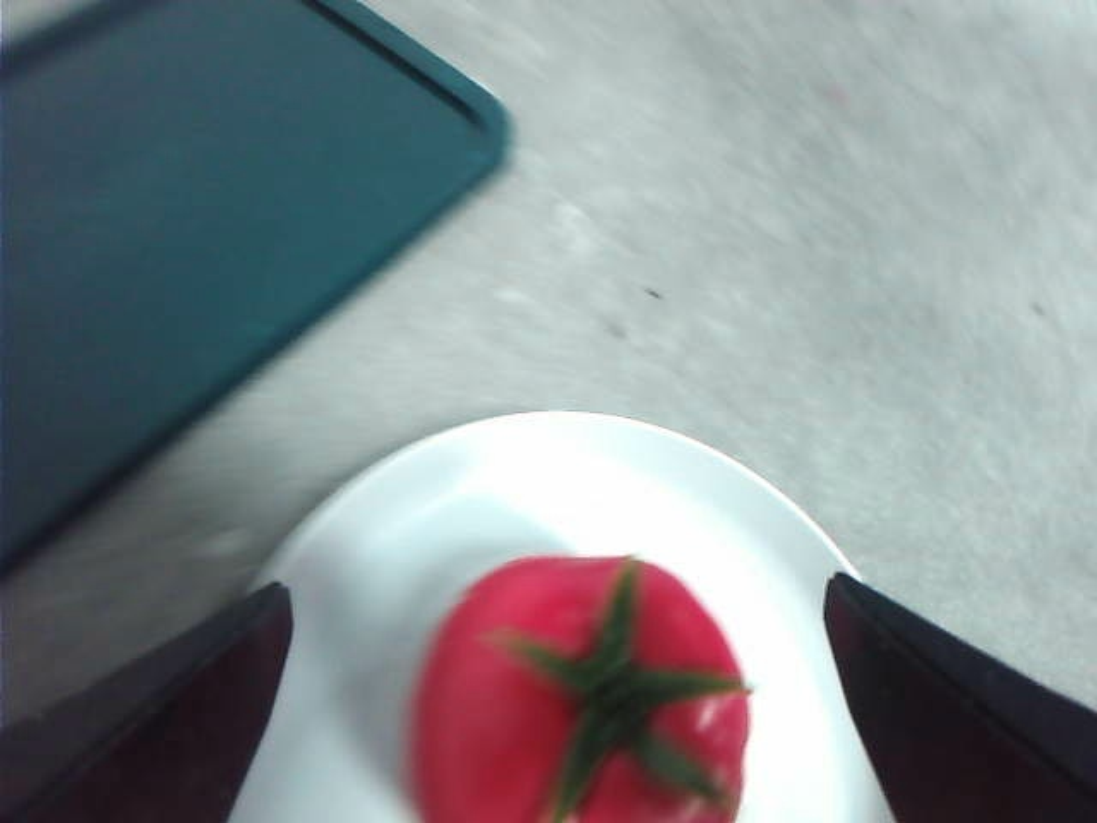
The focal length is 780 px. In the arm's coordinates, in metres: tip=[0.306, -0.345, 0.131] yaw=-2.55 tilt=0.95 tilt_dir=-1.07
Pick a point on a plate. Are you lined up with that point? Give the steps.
Plate: pixel (395, 530)
Where the gripper would land if lowered vertically: (543, 668)
Error right in the picture ≈ -0.038 m
Error up in the picture ≈ 0.053 m
Picture right, in the arm's axes = (cos(yaw), sin(yaw)) = (cos(-2.55), sin(-2.55)) = (-0.830, -0.558)
Picture up, in the arm's axes = (-sin(yaw), cos(yaw)) = (0.558, -0.830)
Move = error right × picture right + error up × picture up = -0.038 × (-0.830, -0.558) + 0.053 × (0.558, -0.830) = (0.061, -0.023) m
New position = tip + move = (0.306, -0.345) + (0.061, -0.023) = (0.367, -0.368) m
Distance to move = √(0.061² + (-0.023)²) = 0.065 m
Lined up (within 0.02 m)? 0.065 ≥ 0.02, so no
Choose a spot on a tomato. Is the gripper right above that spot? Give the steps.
Tomato: pixel (585, 703)
Where the gripper would land if lowered vertically: (543, 668)
Error right in the picture ≈ 0.009 m
Error up in the picture ≈ -0.007 m
Picture right, in the arm's axes = (cos(yaw), sin(yaw)) = (cos(-2.55), sin(-2.55)) = (-0.830, -0.558)
Picture up, in the arm's axes = (-sin(yaw), cos(yaw)) = (0.558, -0.830)
Move = error right × picture right + error up × picture up = 0.009 × (-0.830, -0.558) + (-0.007) × (0.558, -0.830) = (-0.011, 0.001) m
New position = tip + move = (0.306, -0.345) + (-0.011, 0.001) = (0.295, -0.344) m
Distance to move = √((-0.011)² + 0.001²) = 0.011 m
Lined up (within 0.02 m)? 0.011 < 0.02, so yes
